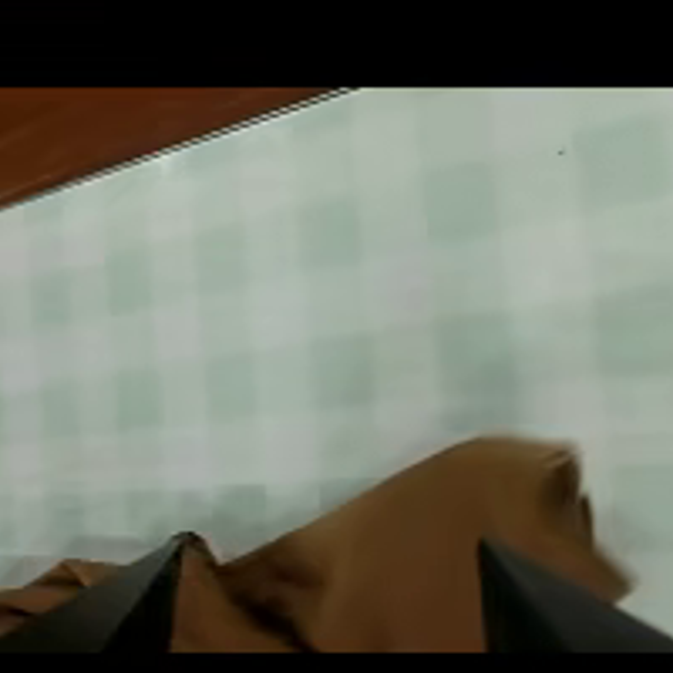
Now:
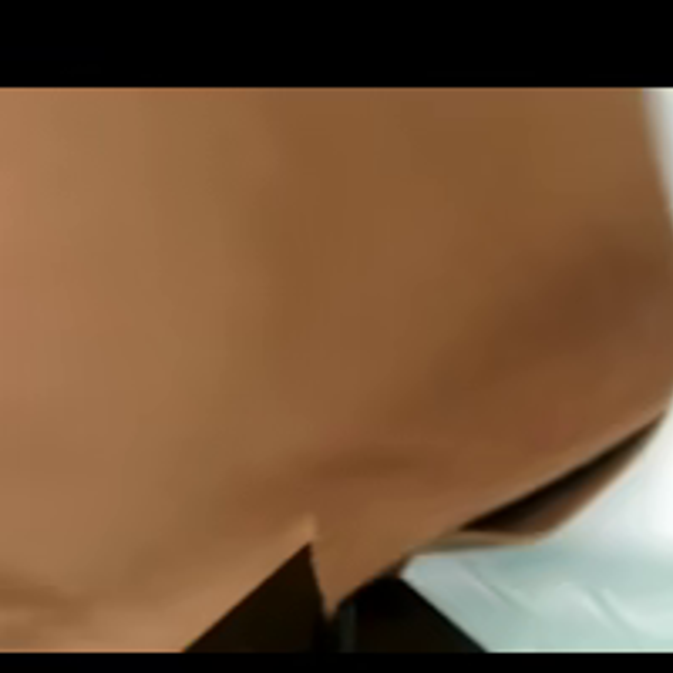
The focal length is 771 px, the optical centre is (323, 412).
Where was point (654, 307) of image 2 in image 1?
out of view
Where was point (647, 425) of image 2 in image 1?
out of view
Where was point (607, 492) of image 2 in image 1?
out of view
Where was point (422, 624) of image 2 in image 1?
on the gripper
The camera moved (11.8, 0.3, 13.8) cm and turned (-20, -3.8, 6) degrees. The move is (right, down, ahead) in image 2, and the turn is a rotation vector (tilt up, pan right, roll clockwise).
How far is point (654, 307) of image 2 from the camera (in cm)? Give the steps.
Match in image 1: out of view, so can't triangulate
Estimated depth ≈ 19.7 cm
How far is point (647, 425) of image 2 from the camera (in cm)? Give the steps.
Match in image 1: out of view, so can't triangulate
Estimated depth ≈ 20.8 cm
